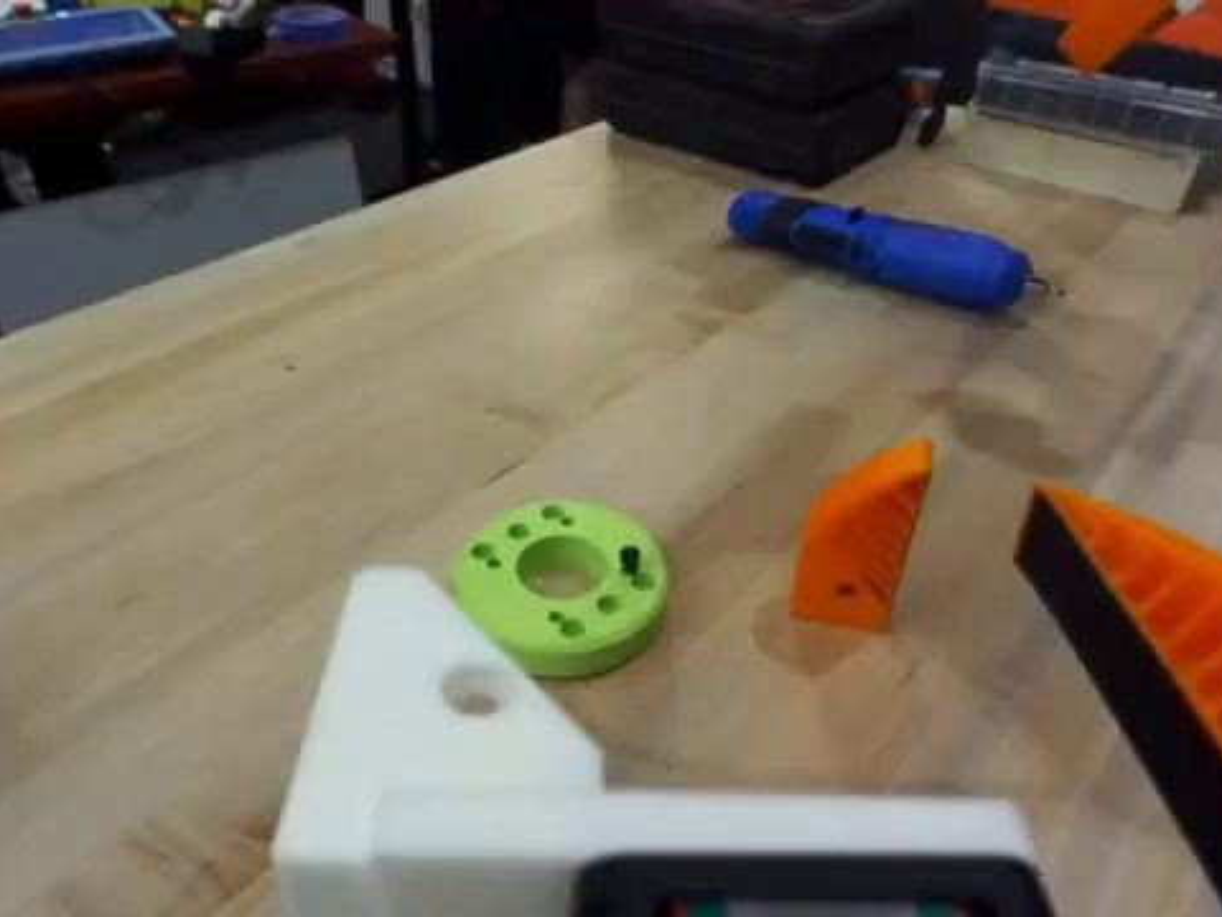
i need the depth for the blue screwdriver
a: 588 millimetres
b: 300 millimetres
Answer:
a
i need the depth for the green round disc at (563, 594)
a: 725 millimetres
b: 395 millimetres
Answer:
b
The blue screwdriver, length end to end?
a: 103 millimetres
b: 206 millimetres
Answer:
b
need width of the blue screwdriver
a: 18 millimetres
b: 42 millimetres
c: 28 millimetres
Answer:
b
